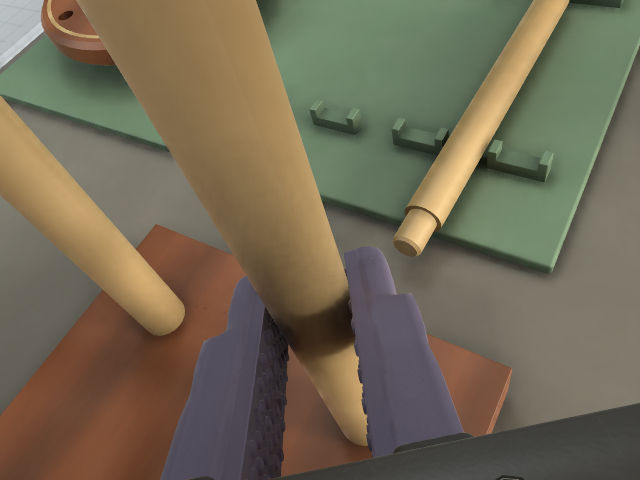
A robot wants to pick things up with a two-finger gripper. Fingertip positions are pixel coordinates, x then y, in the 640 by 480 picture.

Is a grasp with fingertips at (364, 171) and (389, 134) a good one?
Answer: No

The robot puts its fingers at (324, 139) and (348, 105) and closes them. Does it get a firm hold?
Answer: Yes

